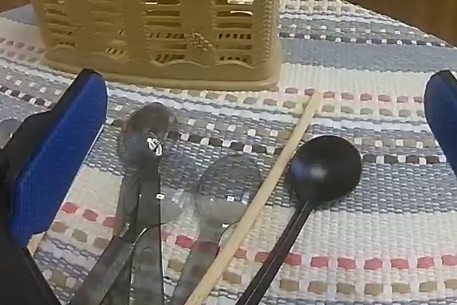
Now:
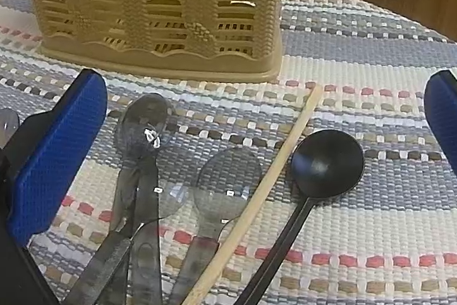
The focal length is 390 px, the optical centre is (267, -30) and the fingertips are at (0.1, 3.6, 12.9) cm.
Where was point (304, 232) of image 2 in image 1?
[303, 236]
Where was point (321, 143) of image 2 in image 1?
[319, 149]
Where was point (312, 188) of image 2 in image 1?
[311, 193]
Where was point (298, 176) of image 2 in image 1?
[296, 181]
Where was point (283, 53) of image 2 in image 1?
[282, 61]
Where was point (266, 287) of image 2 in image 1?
[265, 289]
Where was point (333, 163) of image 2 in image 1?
[331, 168]
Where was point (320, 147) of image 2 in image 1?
[319, 152]
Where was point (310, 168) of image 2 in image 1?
[309, 173]
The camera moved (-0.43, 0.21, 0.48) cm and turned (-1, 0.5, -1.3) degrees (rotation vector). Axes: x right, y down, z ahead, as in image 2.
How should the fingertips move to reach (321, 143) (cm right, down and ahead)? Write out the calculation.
In image 1: (319, 149)
Lens distortion: large, but it has little effect on this depth
Corrected for the turn = (319, 149) rotated by (1, -0.5, 1.3) degrees = (311, 142)
Shift in x = 311 - 321 = -10 px
Pixels from centre = 311 - 267 = 44 px
Depth = (focal length * move right - pixels from centre * move ahead) / shift = (390 * (-0.43) - 44 * 0.48) / (-10) = (-167.7 - 21.12) / (-10) = -188.82 / (-10) = 18.9 cm
Right of the camera ≈ 2.8 cm
Down from the camera ≈ 9.1 cm
From the fingertips = (right, down, depth) - fingertips = (2.8, 9.1, 18.9) - (0.1, 3.6, 12.9) = (2.7, 5.5, 6.0) cm
If I closed now, would that point be between the fingertips? no
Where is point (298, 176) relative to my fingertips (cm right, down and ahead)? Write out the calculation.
In image 1: (296, 181)
Lens distortion: large, but it has little effect on this depth
Corrected for the turn = (296, 181) rotated by (1, -0.5, 1.3) degrees = (288, 173)
Shift in x = 288 - 298 = -10 px
Pixels from centre = 288 - 267 = 21 px
Depth = (focal length * move right - pixels from centre * move ahead) / shift = (390 * (-0.43) - 21 * 0.48) / (-10) = (-167.7 - 10.08) / (-10) = -177.78 / (-10) = 17.8 cm
Right of the camera ≈ 1.6 cm
Down from the camera ≈ 10.5 cm
From the fingertips = (right, down, depth) - fingertips = (1.6, 10.5, 17.8) - (0.1, 3.6, 12.9) = (1.5, 6.9, 4.9) cm
If I closed now, would that point be between the fingertips? no
